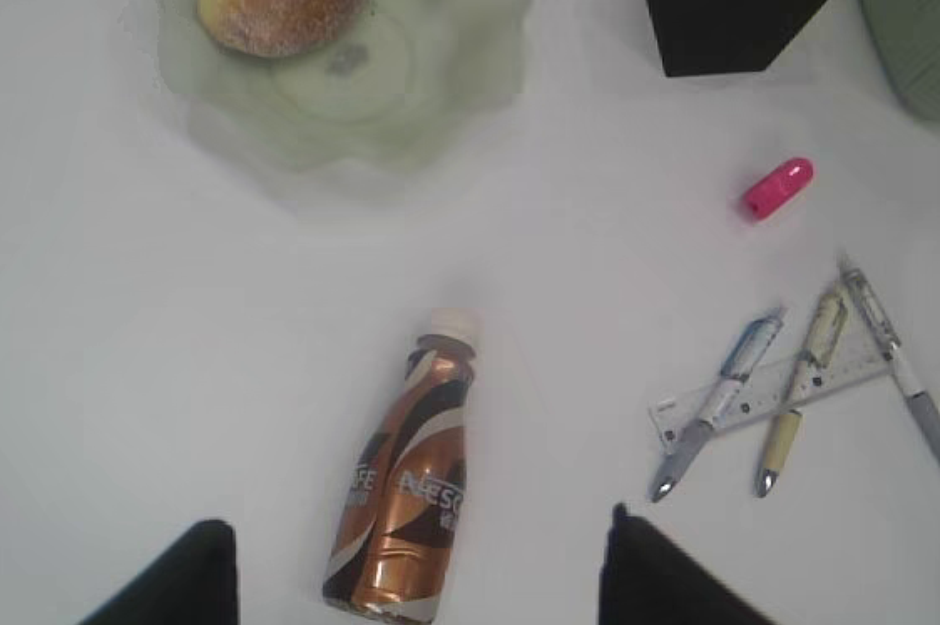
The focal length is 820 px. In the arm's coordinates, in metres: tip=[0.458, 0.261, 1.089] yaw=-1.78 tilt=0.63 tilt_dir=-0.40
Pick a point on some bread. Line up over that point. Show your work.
Bread: at (261, 20)
Going straight down, the gripper lands at: (329, 574)
Offset right in the picture ≈ -0.048 m
Offset up in the picture ≈ 0.302 m
Picture right, in the arm's axes = (cos(yaw), sin(yaw)) = (cos(-1.78), sin(-1.78)) = (-0.208, -0.978)
Picture up, in the arm's axes = (-sin(yaw), cos(yaw)) = (0.978, -0.208)
Move = offset right * picture right + offset up * picture up = -0.048 * (-0.208, -0.978) + 0.302 * (0.978, -0.208) = (0.305, -0.016) m
Goal = tip + move = (0.458, 0.261) + (0.305, -0.016) = (0.763, 0.245) m
Distance to move = sqrt(0.305^2 + (-0.016)^2) = 0.305 m
Lined up already (within 0.02 m)? 0.305 >= 0.02, so no
